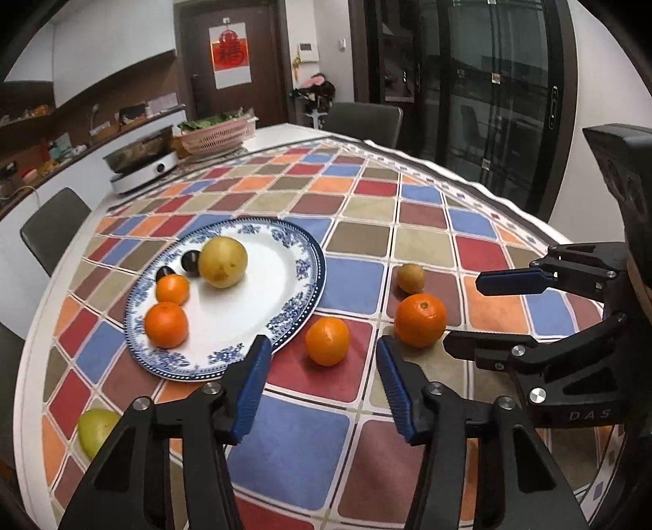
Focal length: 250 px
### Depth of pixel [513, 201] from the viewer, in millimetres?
987 mm

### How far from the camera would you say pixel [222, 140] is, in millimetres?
604 mm

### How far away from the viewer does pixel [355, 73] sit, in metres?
1.389 m

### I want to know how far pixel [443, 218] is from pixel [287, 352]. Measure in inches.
10.4 in

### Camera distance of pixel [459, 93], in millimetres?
928 mm

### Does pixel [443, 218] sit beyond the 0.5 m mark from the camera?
no

